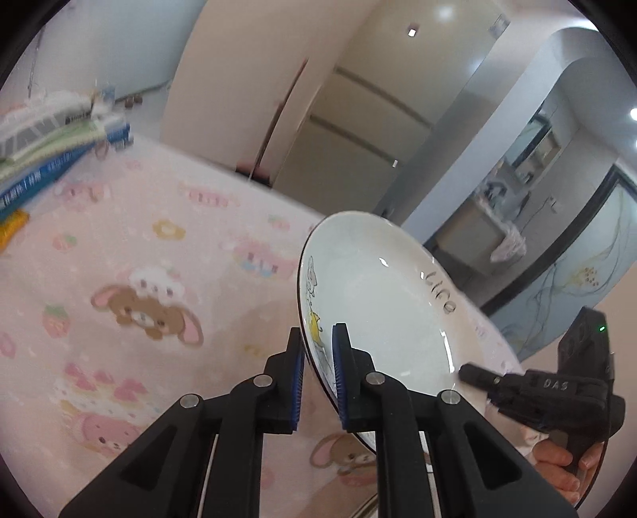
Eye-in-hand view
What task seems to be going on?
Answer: Picking up or placing a plate
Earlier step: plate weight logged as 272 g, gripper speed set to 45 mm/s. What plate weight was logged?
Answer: 272 g
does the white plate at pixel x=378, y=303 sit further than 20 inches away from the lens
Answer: no
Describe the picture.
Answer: A black gripper holds a tilted white plate over a table with a pink cartoon-patterned cloth, while a hand holds another black device at the right and a room with a doorway is behind.
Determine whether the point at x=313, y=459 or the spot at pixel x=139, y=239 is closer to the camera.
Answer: the point at x=313, y=459
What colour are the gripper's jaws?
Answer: The gripper's jaws are black.
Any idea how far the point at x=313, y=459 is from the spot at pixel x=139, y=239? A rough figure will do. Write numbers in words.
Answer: nine inches
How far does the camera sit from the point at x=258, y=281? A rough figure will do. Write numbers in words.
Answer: nine inches
